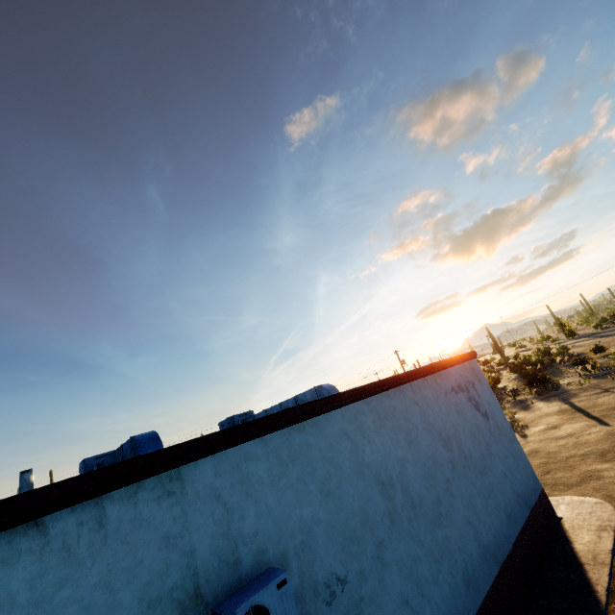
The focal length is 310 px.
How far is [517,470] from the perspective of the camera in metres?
8.59

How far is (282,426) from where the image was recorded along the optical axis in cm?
479

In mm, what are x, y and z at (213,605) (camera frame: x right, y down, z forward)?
(-1022, 3256, 3355)

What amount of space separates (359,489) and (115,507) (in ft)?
11.9

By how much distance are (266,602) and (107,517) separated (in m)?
1.91

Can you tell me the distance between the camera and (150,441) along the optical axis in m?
5.84

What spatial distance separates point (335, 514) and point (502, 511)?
518 cm

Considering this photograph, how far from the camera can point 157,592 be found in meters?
3.14

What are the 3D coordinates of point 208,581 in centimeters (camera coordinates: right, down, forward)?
(-111, 305, 342)

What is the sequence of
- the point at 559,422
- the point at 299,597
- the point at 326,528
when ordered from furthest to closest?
the point at 559,422, the point at 326,528, the point at 299,597

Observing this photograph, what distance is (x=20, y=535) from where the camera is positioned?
2.77 m

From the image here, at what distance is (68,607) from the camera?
2.75 metres

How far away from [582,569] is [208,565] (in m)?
8.22

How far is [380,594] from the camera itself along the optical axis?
14.9ft

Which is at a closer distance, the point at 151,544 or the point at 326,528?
the point at 151,544

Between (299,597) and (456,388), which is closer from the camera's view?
(299,597)

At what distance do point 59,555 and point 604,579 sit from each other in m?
9.49

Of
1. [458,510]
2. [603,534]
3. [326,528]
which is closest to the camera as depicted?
[326,528]

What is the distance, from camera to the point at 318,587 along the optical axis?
161 inches

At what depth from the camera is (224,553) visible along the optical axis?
11.9ft

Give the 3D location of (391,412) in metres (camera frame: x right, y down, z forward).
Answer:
(1.79, 2.24, 6.54)

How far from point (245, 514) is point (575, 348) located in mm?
65150

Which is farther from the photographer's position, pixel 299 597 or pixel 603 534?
pixel 603 534
